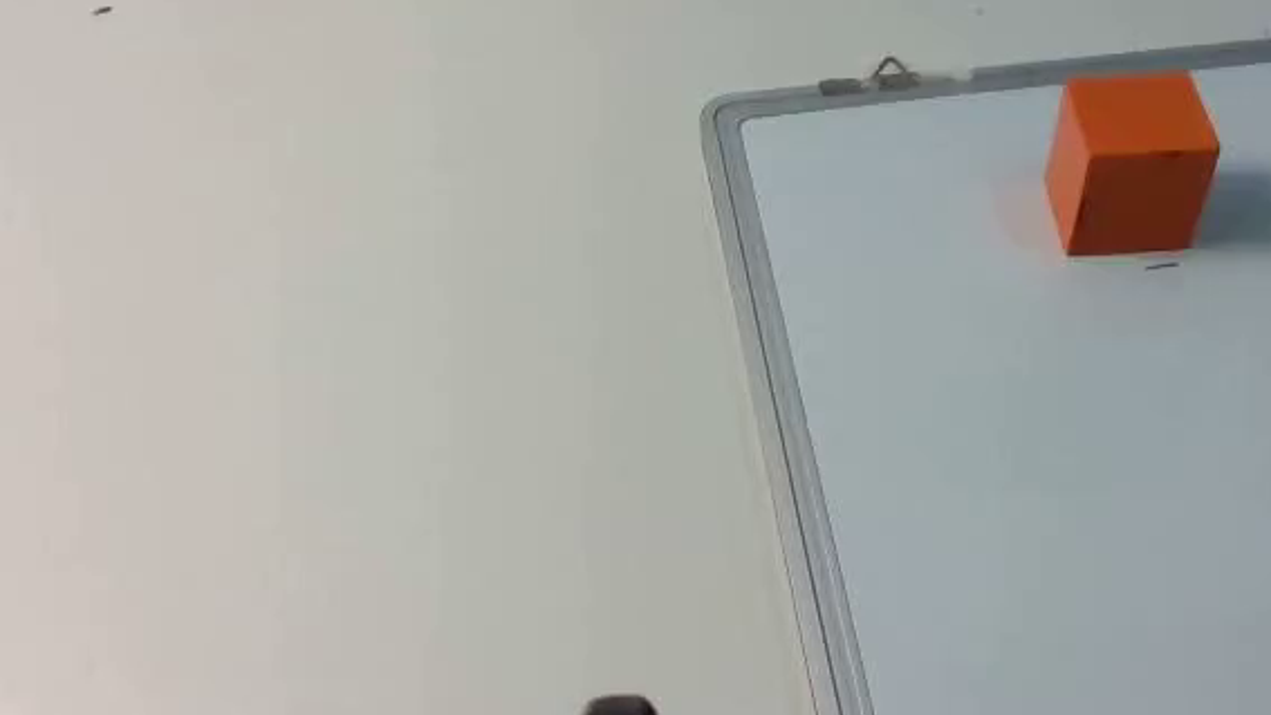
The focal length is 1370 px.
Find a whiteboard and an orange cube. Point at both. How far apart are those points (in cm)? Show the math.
Whiteboard: pixel (1128, 487), depth ≈ 48.0 cm
Orange cube: pixel (1133, 149), depth ≈ 51.2 cm
Difference in the image plane ≈ 12.4 cm
Depth difference = 51.2 − 48.0 = 3.2 cm
Distance = √(difference in the image plane² + depth difference²) = √(12.4² + 3.2²) = 12.8 cm
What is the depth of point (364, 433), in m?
0.508
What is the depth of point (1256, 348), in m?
0.521
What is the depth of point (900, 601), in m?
0.451
